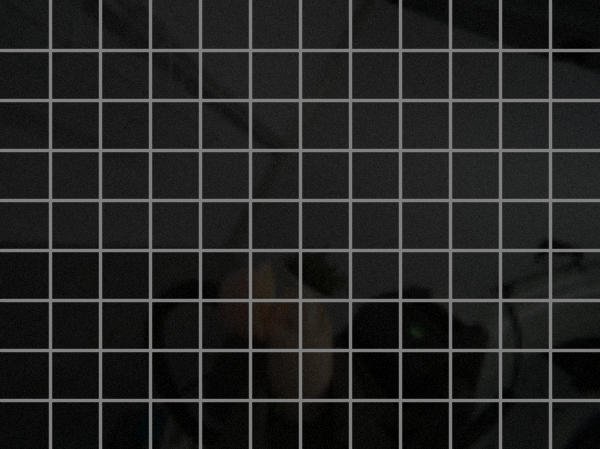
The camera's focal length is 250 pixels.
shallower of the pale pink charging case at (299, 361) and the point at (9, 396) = The pale pink charging case at (299, 361).
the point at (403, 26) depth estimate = 792 millimeters.
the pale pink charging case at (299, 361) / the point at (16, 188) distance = 545 millimeters.
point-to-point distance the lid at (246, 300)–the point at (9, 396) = 334 millimeters.
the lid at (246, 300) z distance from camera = 81 millimeters.
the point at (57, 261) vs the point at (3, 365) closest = The point at (3, 365).
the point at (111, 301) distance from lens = 401 millimeters.
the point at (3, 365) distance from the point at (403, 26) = 1098 millimeters.
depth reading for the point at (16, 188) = 379 millimeters.
